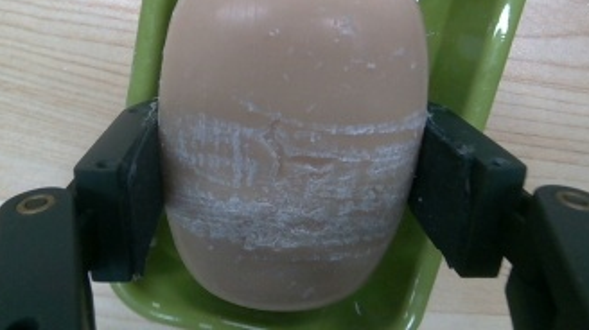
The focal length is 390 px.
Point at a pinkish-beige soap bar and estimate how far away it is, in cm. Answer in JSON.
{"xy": [293, 79], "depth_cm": 6.8}
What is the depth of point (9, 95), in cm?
13.9
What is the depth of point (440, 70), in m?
0.121
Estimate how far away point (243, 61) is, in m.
0.068
